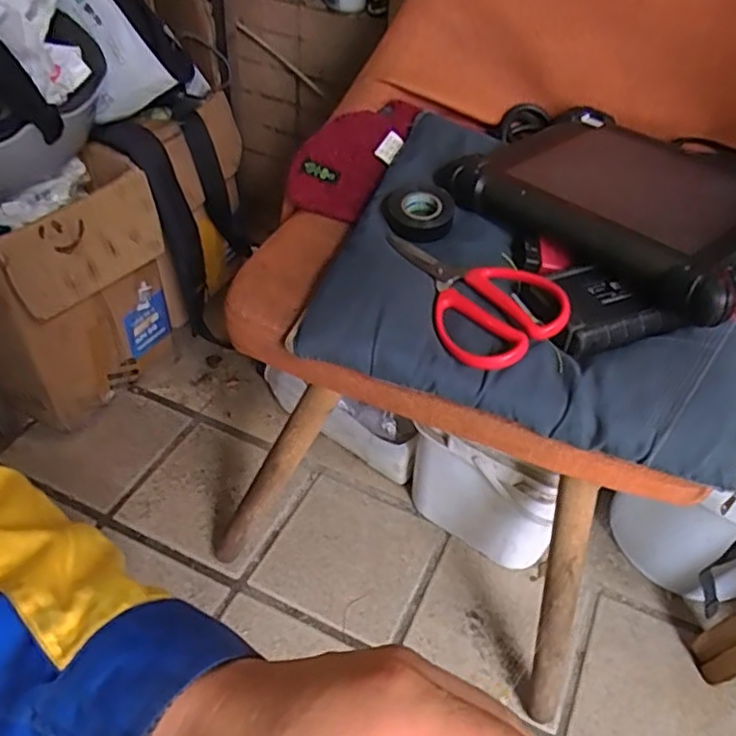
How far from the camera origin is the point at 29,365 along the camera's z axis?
895 mm

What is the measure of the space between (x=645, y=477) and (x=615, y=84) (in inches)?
17.93

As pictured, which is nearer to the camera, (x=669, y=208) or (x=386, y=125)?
(x=669, y=208)

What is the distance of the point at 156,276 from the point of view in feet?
3.244

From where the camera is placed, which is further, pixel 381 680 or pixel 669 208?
pixel 669 208

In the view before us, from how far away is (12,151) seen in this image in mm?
714

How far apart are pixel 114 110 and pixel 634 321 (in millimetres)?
726

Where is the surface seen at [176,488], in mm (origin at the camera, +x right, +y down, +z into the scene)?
(-271, 173, 917)

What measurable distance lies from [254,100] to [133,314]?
433 millimetres

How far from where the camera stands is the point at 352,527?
88.4 cm

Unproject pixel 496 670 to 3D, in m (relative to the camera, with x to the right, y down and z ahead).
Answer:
(0.153, 0.361, 0.744)

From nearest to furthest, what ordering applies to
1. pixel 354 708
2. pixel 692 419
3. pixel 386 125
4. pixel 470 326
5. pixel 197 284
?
pixel 354 708
pixel 692 419
pixel 470 326
pixel 386 125
pixel 197 284

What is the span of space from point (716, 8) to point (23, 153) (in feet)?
2.422

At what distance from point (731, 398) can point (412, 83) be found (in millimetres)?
484

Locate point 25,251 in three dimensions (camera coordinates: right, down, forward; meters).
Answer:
(-0.399, -0.134, 0.774)

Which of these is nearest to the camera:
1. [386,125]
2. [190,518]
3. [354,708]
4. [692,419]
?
[354,708]

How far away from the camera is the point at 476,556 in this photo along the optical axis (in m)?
0.861

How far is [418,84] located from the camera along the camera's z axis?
2.426 ft

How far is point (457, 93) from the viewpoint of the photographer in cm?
74.6

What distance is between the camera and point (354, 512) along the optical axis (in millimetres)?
903

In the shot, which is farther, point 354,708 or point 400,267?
point 400,267

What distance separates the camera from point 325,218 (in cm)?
66.0

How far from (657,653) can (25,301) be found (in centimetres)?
89.1
